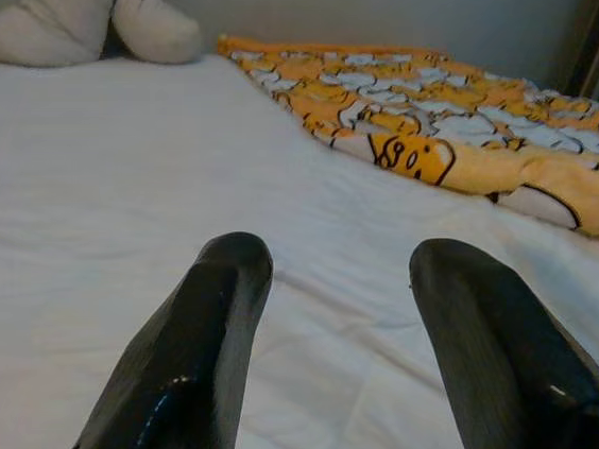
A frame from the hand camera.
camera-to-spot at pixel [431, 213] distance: 50.5 cm
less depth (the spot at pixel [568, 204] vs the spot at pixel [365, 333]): the spot at pixel [365, 333]
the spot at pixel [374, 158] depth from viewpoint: 60.2 cm
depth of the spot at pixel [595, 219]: 46.8 cm
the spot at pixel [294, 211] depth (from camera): 48.6 cm
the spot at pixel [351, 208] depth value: 50.1 cm
